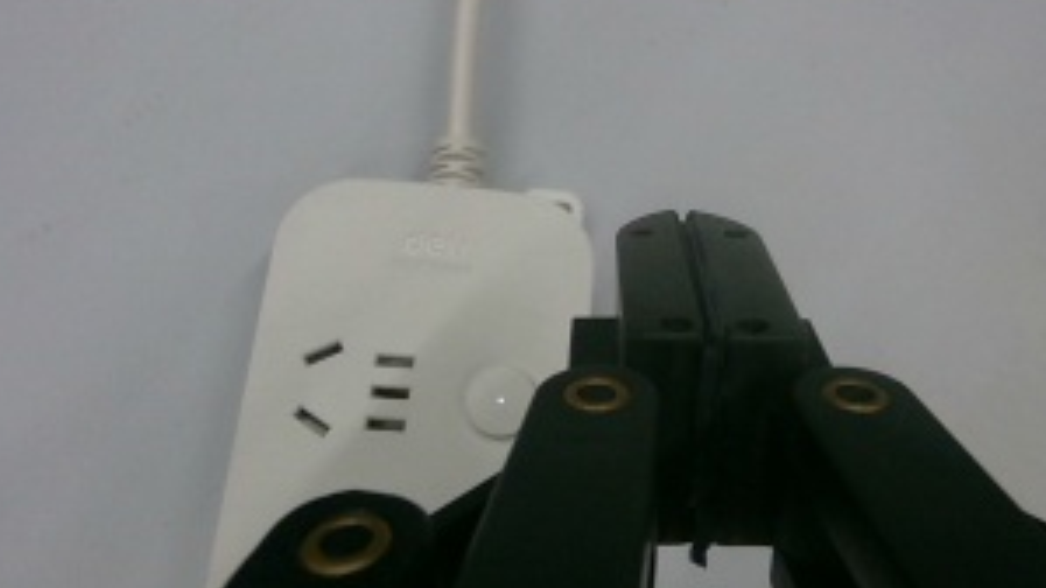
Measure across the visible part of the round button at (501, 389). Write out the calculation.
True span ≈ 1.5 cm
Edge pixels: (481, 432), (513, 366)
Apparent span = √((513 − 481)² + (432 − 366)²) = 73 px
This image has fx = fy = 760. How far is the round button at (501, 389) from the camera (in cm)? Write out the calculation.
Depth = focal length × true span / apparent span = 760 × 1.5 / 73 = 15.6 cm
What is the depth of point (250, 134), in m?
0.200
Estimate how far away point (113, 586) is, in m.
0.165
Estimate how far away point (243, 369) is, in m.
0.181
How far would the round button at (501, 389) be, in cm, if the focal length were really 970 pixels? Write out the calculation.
Depth = focal length × true span / apparent span = 970 × 1.5 / 73 = 19.9 cm
